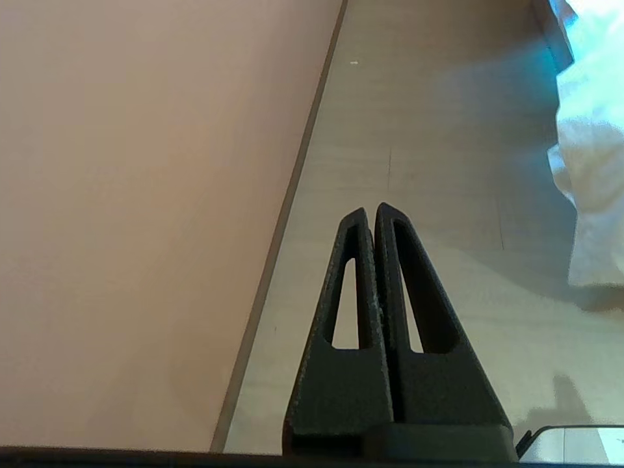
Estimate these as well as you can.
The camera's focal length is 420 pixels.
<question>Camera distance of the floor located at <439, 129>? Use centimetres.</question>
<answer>140</answer>
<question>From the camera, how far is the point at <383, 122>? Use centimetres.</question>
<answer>145</answer>
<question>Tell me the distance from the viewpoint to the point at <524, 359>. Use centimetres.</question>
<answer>86</answer>
